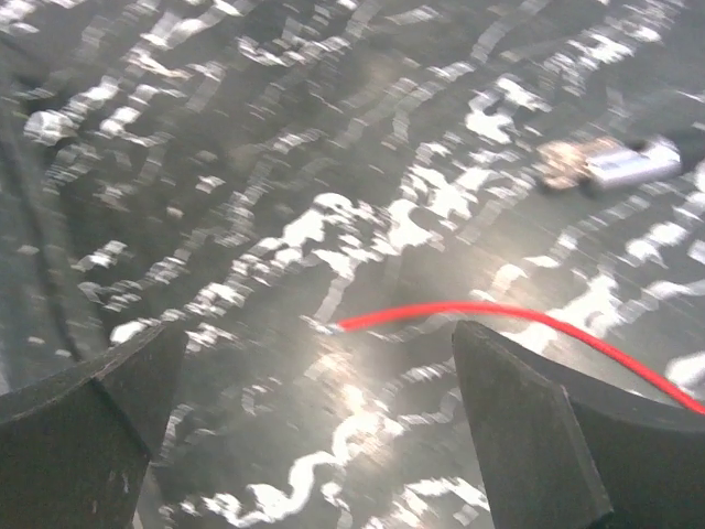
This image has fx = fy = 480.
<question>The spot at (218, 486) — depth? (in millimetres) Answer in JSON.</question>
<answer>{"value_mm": 317}</answer>
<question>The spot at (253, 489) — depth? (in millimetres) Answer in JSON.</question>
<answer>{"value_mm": 312}</answer>
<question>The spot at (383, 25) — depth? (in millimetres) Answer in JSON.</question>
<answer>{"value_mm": 333}</answer>
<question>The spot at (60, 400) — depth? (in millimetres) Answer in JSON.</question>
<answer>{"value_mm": 80}</answer>
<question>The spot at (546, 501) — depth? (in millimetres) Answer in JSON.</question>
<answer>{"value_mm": 90}</answer>
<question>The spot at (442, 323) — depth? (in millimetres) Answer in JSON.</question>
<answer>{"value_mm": 299}</answer>
